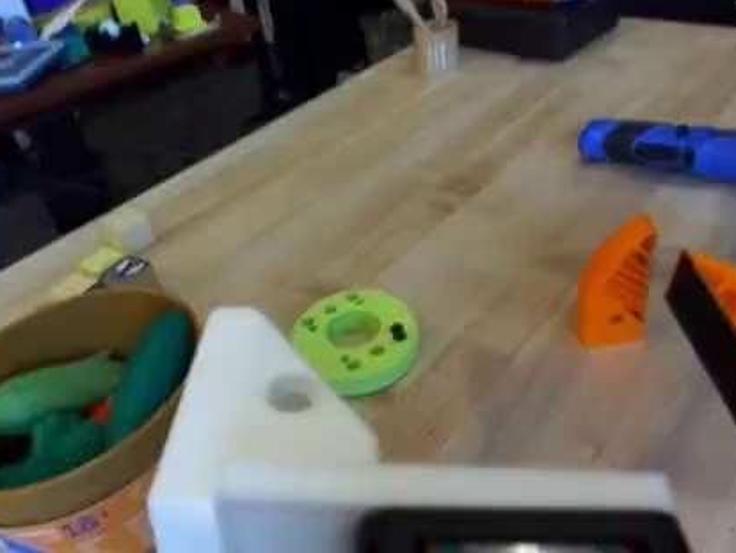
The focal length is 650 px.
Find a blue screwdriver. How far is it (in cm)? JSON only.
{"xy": [708, 153], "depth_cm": 56.2}
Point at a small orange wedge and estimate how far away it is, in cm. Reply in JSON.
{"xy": [619, 276], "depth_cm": 41.2}
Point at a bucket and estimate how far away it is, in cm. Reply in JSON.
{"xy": [59, 402], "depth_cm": 36.4}
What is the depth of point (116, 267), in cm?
54.9
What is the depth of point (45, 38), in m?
1.678
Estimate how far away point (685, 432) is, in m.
0.378
